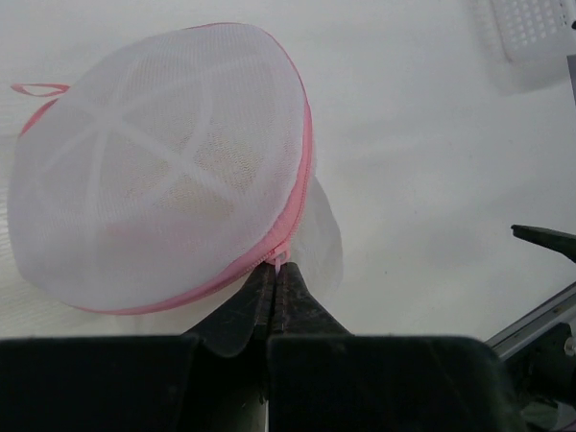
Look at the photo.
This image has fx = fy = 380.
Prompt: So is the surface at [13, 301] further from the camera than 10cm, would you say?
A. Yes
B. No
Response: A.

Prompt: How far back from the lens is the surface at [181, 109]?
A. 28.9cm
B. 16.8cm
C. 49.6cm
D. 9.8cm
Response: B.

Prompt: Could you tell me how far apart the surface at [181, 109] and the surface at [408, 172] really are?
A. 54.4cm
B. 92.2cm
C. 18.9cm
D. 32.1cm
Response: D.

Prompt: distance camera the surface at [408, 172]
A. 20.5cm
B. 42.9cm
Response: B.

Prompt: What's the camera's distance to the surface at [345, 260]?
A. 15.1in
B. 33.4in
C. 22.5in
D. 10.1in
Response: A.

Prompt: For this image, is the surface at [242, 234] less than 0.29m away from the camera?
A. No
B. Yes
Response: B.

